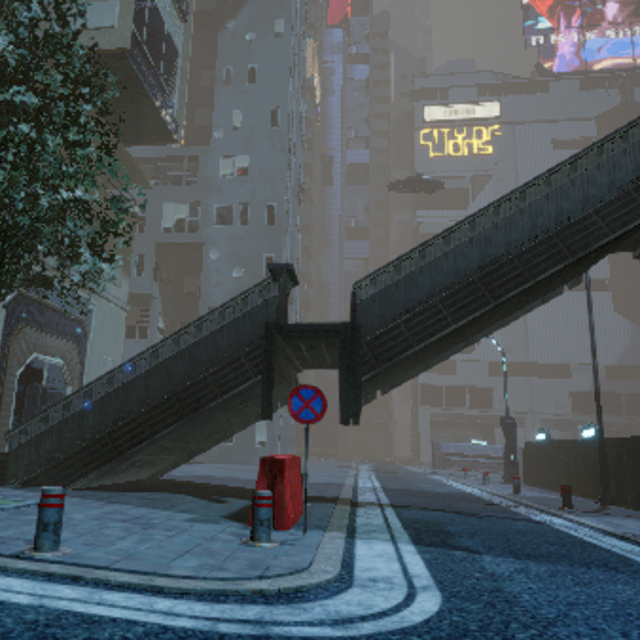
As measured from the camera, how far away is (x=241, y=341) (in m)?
11.2

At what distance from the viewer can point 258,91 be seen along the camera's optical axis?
1391 inches

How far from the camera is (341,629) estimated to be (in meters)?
4.17

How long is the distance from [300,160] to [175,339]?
33.5 m

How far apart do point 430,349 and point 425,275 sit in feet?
5.55

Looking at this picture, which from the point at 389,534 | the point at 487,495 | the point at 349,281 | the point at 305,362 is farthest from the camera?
the point at 349,281

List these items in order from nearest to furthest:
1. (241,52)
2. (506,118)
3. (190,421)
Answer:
(190,421)
(241,52)
(506,118)

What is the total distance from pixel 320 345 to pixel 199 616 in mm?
7915

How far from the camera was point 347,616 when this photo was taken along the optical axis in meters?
4.50

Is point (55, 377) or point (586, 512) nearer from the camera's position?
point (586, 512)

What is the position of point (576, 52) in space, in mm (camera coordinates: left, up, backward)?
(-31618, 34287, -82625)

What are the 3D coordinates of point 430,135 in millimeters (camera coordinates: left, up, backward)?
(-13729, 24243, -81789)

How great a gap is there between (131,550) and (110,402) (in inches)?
226

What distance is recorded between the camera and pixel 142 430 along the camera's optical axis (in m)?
10.8

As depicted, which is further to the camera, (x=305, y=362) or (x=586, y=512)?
(x=586, y=512)

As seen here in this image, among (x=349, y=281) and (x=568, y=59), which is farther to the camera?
(x=568, y=59)

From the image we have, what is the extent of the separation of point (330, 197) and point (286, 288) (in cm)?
6307

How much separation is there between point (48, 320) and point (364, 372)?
1174 centimetres

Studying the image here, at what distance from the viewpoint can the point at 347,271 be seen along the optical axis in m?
73.6

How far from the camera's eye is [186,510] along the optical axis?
9293 millimetres

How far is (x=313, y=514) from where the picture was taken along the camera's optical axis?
10335 millimetres

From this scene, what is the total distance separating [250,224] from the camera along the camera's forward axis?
33.7 metres

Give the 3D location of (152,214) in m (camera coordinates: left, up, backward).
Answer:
(9.93, 6.20, -34.18)
